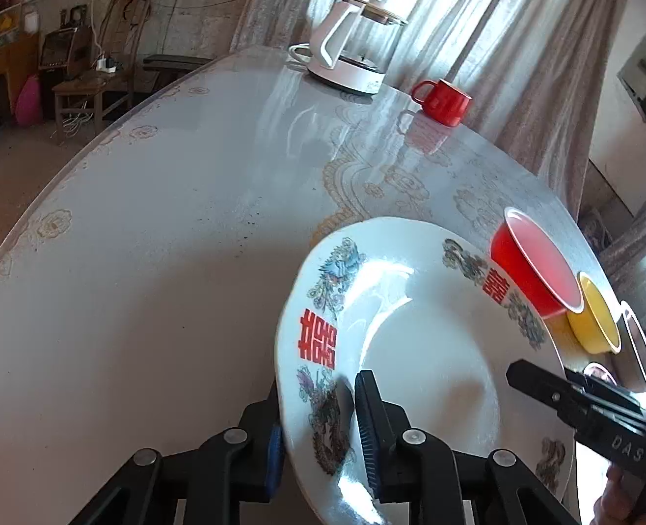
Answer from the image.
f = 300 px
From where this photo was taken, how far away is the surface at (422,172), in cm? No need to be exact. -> 33 cm.
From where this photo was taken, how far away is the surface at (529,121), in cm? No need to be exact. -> 130 cm.
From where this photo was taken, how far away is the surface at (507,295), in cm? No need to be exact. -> 18 cm.
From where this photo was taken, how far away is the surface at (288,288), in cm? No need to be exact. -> 16 cm.
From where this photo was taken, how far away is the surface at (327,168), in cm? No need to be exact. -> 26 cm.
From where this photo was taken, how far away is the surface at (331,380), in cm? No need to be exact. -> 11 cm.
